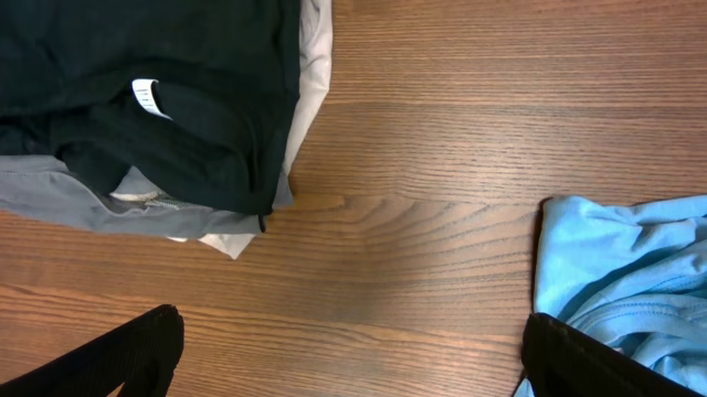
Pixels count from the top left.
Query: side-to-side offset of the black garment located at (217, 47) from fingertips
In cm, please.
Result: 9.6 centimetres left
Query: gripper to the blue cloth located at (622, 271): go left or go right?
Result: right
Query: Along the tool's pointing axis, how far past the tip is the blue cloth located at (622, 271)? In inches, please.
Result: 6.6 inches
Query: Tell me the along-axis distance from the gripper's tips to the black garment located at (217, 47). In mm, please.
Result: 199 millimetres
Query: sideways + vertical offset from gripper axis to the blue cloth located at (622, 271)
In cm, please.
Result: 22.2 centimetres right, then 11.1 centimetres down
